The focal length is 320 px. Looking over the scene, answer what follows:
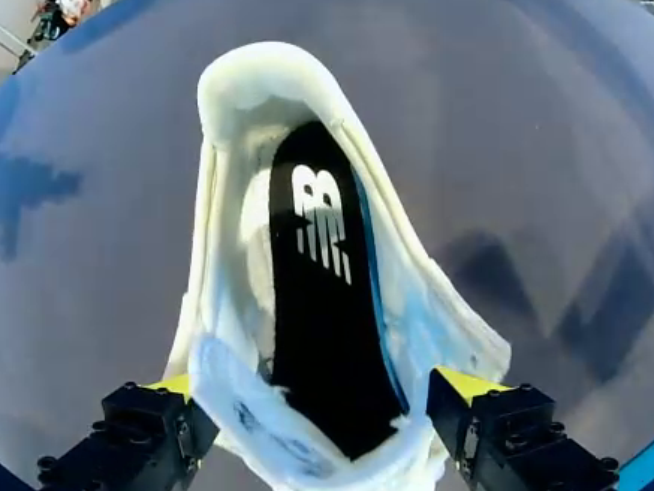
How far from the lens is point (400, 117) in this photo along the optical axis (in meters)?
0.20

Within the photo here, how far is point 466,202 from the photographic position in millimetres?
196

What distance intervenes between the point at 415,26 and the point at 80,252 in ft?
1.11

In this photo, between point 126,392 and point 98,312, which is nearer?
point 126,392

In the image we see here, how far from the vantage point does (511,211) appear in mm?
193

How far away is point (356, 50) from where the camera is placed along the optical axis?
0.21 metres

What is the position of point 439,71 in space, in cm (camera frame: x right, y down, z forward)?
(8.6, -13.4, 20.6)

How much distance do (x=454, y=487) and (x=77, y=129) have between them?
45.5 cm

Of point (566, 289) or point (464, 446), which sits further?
point (566, 289)

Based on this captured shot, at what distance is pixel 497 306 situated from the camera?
188 millimetres

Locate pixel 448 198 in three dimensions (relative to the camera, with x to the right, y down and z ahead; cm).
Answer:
(8.0, -3.1, 19.7)

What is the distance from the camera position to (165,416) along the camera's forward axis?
6.2 cm

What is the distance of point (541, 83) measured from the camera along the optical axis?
201 millimetres

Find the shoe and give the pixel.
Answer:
(235,93)

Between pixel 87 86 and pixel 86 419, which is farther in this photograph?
pixel 87 86

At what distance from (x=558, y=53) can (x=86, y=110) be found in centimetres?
46.6

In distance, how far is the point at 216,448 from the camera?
189 millimetres

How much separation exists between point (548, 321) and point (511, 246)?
2.55 inches

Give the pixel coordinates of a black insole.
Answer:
(325, 289)
